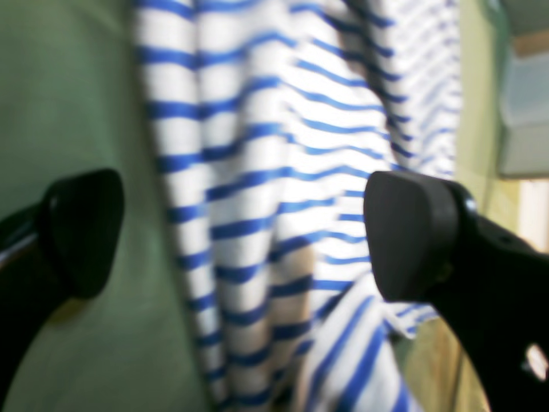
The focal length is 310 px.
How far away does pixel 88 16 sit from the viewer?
0.320 feet

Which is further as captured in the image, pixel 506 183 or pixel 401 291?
pixel 506 183

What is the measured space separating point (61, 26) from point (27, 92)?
24 mm

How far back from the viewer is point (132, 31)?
10.8cm

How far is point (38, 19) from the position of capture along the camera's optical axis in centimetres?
8.6

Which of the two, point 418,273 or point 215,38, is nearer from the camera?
point 418,273

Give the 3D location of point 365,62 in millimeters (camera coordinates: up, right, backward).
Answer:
(102, 64, -227)

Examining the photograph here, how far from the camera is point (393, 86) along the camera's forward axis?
24.3 cm

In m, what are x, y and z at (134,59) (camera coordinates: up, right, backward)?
(0.053, -0.051, -0.109)

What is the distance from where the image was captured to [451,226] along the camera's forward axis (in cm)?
7.2

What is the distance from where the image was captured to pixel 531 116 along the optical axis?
0.561 m

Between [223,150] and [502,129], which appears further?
[502,129]

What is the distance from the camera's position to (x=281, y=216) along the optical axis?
0.155 meters

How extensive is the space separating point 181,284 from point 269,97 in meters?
0.092

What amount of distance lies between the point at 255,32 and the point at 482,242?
0.130m

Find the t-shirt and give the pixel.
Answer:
(275, 172)

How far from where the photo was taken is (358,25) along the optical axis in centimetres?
21.4

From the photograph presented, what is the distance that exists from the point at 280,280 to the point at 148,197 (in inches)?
2.98
